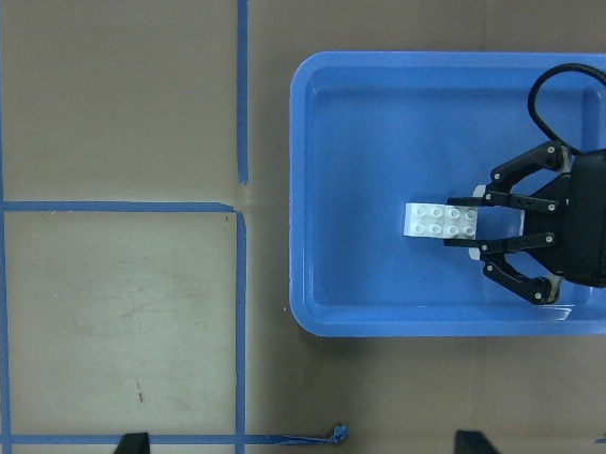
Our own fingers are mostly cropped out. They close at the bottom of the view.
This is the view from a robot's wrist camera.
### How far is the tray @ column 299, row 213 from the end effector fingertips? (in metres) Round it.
Roughly 0.32 m.

